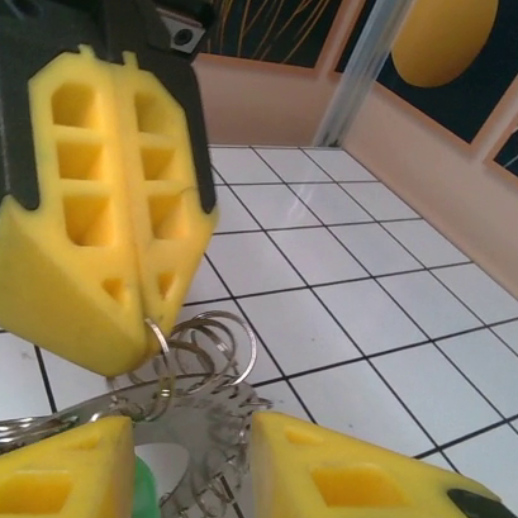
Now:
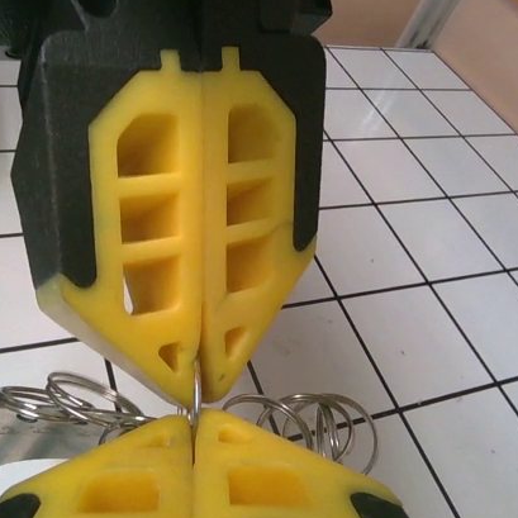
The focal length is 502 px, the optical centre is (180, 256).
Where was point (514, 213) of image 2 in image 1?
[429, 287]
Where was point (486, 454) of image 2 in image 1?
out of view
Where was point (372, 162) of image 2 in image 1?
[303, 249]
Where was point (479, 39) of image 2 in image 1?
[380, 139]
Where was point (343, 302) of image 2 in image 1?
[290, 381]
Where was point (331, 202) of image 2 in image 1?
[269, 286]
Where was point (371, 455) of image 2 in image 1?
out of view
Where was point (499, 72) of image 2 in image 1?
[401, 166]
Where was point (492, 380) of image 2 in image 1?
[432, 445]
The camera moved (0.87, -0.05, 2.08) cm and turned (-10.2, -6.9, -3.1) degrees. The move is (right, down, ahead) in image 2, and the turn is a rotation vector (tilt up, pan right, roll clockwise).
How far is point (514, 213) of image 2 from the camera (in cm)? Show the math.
In image 1: (429, 287)
Lens distortion: small
Corrected for the turn = (429, 287) rotated by (10.2, 6.9, 3.1) degrees = (511, 212)
Parallax in x = 511 - 514 = -3 px, too small to triangulate
Depth by eye ≈ 54.9 cm
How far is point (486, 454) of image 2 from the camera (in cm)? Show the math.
In image 1: out of view, so can't triangulate
Depth by eye ≈ 35.6 cm
